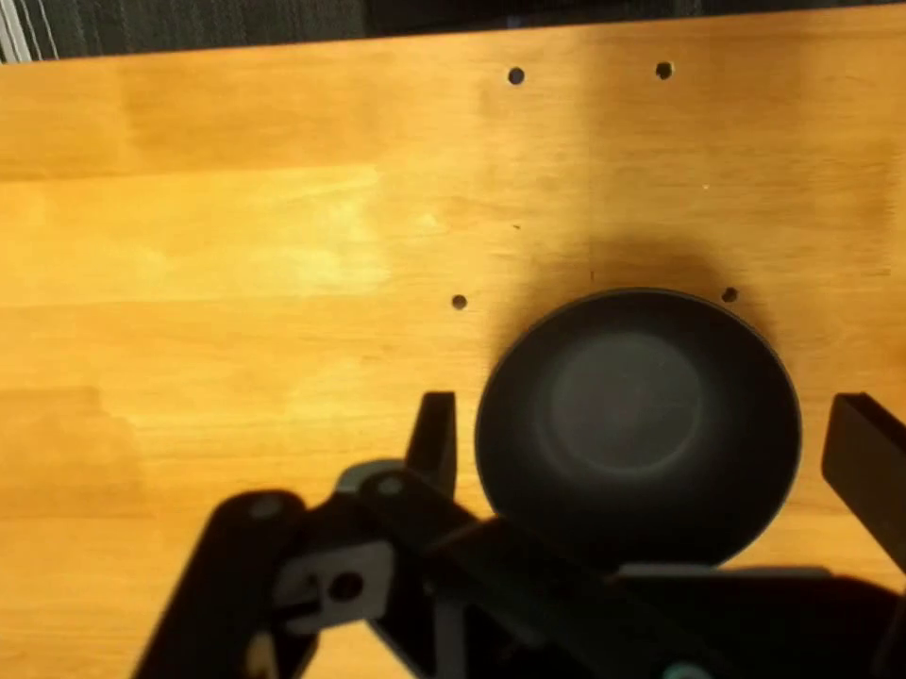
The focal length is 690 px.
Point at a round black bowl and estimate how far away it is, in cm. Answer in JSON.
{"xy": [637, 422], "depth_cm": 43.3}
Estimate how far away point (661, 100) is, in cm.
38.4
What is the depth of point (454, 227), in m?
0.414
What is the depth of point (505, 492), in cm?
40.4
